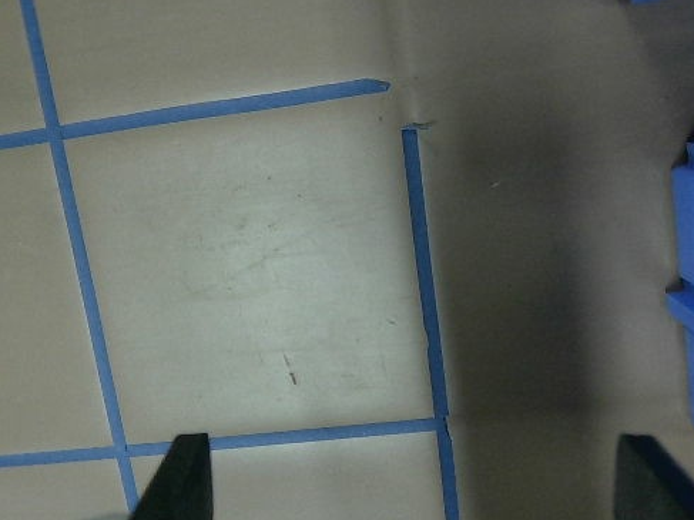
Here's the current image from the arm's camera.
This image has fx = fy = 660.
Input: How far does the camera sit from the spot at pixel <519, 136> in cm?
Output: 42.2cm
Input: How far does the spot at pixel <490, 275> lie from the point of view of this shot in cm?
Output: 44.4cm
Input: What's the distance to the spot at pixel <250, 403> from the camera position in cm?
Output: 48.2cm
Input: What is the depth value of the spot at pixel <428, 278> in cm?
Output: 44.8cm
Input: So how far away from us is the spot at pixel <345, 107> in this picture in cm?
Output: 42.8cm
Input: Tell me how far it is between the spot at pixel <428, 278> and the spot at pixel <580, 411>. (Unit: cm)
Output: 14.1cm
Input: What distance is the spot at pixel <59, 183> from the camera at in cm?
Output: 45.8cm
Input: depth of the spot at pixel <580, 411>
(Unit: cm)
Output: 46.0cm
